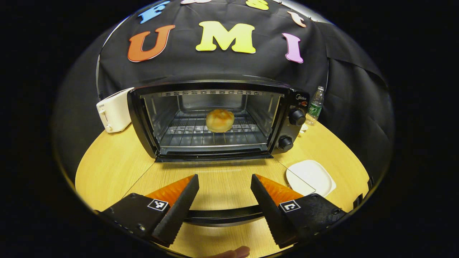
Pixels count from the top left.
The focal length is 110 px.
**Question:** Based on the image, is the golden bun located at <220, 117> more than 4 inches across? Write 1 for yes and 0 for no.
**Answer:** 0

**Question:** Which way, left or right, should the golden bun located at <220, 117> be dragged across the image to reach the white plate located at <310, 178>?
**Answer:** right

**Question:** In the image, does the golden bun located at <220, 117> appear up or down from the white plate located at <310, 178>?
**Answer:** up

